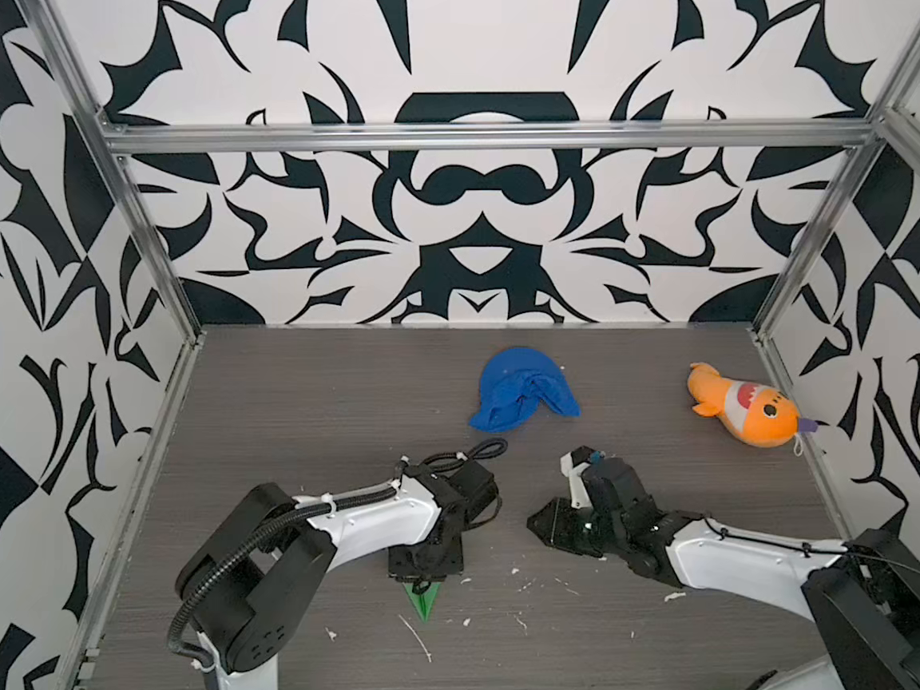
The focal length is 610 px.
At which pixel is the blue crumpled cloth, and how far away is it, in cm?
(514, 380), 107.1 cm
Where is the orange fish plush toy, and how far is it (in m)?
(760, 414), 1.001 m
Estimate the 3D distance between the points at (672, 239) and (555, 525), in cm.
63.5
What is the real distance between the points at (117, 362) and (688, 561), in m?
0.935
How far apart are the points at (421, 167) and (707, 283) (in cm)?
61.6
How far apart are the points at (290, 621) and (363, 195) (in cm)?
76.9
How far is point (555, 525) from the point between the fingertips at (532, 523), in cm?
10.9
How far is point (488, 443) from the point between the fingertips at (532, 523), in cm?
17.9
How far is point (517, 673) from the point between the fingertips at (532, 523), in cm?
20.8
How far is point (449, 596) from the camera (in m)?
0.890
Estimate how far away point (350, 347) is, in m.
1.244
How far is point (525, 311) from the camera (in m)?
1.255
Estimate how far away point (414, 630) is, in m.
0.858
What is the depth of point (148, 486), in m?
1.039
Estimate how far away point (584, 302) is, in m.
1.251
